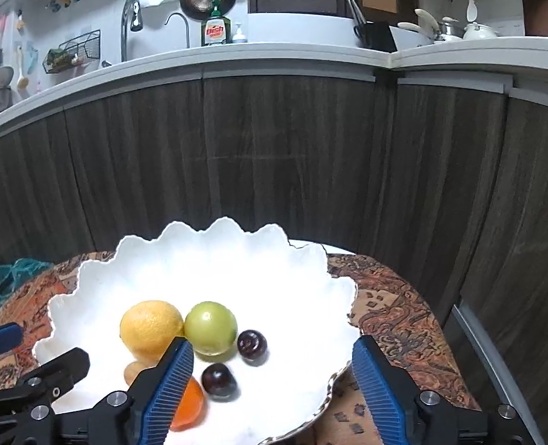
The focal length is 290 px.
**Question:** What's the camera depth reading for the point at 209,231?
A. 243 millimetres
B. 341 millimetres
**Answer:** B.

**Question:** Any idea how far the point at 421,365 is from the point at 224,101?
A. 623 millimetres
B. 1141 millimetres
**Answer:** A.

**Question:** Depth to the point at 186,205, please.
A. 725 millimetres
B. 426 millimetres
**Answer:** A.

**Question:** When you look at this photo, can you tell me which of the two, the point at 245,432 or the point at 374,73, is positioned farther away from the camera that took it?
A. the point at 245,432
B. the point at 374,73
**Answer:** B.

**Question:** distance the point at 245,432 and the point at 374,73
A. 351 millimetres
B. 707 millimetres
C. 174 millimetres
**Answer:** B.

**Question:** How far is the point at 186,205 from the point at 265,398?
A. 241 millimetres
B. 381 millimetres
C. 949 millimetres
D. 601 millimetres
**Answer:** D.

